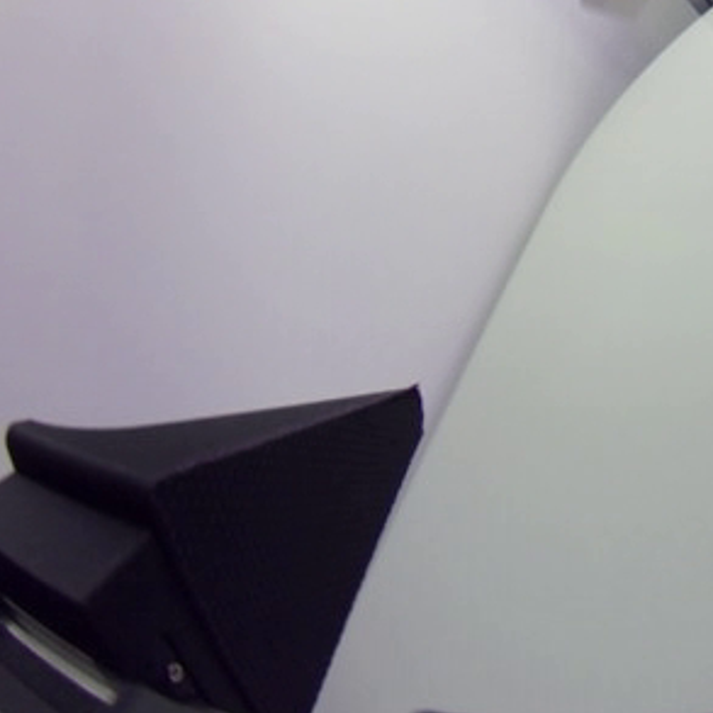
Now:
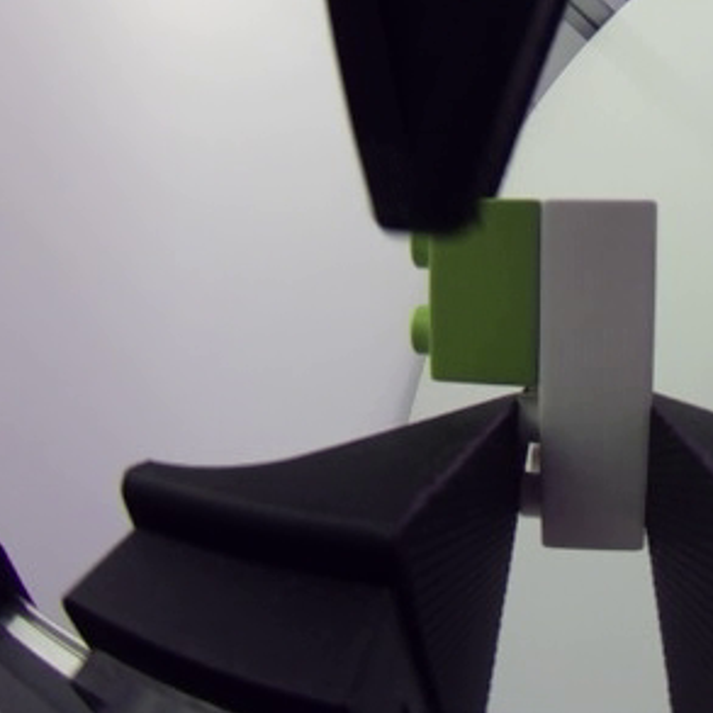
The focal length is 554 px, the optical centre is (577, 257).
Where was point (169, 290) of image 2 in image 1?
[265, 184]
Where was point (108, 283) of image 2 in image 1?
[206, 168]
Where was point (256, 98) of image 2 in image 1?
[376, 23]
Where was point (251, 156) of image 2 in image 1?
[365, 75]
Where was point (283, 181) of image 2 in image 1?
[392, 102]
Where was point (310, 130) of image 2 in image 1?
[424, 60]
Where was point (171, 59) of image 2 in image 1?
out of view
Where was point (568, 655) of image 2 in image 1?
[600, 579]
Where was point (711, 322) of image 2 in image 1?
out of view
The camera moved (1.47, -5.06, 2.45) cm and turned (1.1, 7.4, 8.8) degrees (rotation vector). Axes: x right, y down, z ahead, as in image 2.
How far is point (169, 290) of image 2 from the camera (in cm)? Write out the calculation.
In image 1: (265, 184)
Lens distortion: too large to triangulate
Depth by eye: about 51.0 cm
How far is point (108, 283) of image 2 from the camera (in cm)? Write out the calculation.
In image 1: (206, 168)
Lens distortion: too large to triangulate
Depth by eye: about 45.3 cm
